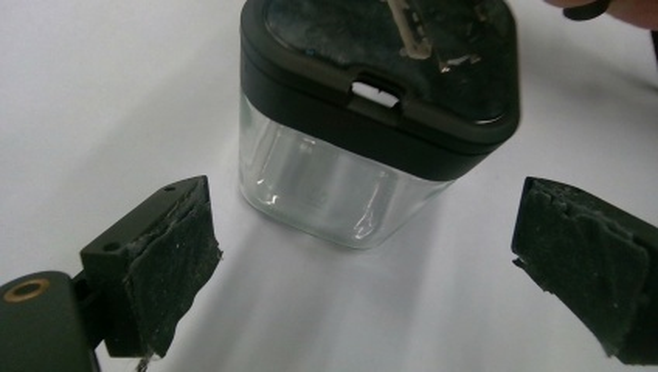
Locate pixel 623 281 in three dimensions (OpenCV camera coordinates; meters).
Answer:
(0.054, 0.018, 0.062)

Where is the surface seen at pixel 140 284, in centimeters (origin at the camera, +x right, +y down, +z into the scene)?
(-3.6, 1.9, 6.4)

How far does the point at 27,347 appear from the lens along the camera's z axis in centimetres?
4.9

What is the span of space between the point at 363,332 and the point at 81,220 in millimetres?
119

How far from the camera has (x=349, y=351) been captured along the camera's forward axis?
5.12 inches

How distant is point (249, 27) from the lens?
0.265ft

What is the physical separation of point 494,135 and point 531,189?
0.02 m

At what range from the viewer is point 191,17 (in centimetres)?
19.6

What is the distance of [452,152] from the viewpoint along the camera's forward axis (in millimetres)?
82

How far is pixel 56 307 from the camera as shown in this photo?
56 millimetres

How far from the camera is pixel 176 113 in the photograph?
0.16 meters

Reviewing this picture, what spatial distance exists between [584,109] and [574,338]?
0.18 metres

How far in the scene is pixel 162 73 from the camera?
0.17m

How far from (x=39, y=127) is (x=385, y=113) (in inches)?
5.94

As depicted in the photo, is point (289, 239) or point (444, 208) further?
point (444, 208)

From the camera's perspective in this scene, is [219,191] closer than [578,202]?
No

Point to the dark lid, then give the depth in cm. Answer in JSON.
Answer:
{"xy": [380, 62], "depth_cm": 8.2}

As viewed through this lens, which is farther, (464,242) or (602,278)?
(464,242)
